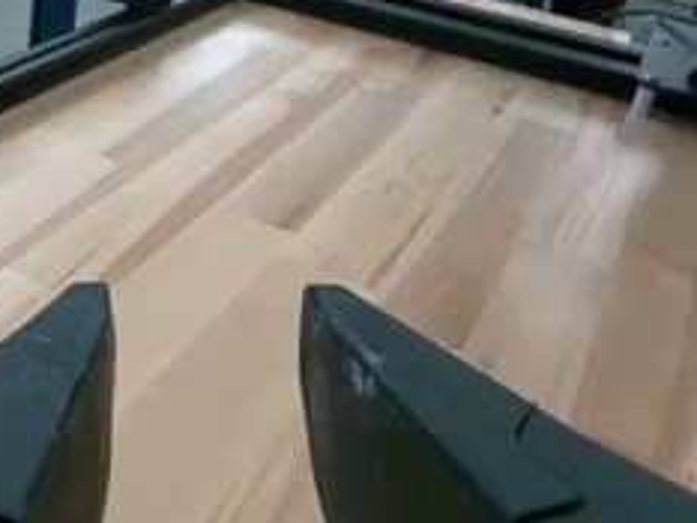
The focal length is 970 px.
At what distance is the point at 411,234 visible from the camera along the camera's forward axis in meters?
0.50

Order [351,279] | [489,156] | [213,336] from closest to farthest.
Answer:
1. [213,336]
2. [351,279]
3. [489,156]

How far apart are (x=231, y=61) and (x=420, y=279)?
26.9 centimetres

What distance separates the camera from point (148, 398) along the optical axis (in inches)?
13.69

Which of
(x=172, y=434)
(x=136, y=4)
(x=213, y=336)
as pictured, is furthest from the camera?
(x=136, y=4)

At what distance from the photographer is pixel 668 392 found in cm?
42.6

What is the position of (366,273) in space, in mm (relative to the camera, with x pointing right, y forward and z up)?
(6, 455, -5)

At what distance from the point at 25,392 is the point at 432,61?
0.68 meters

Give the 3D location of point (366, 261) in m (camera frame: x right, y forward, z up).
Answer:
(0.006, 0.463, 0.001)

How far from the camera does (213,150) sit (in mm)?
531

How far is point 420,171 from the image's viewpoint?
56.1 centimetres

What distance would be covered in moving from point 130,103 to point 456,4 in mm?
349

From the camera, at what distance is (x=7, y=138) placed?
19.31 inches

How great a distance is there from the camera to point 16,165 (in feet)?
1.54

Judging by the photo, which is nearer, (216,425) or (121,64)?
(216,425)

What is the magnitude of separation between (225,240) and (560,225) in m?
0.18

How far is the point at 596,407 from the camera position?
40.7 cm

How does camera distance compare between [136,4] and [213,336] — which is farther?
[136,4]

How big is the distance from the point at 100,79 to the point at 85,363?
538 millimetres

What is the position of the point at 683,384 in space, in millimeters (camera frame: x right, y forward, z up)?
(130, 433, -47)

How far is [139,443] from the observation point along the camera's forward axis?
32.8 centimetres

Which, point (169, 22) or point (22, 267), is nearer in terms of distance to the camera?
point (22, 267)

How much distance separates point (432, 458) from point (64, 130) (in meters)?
0.48
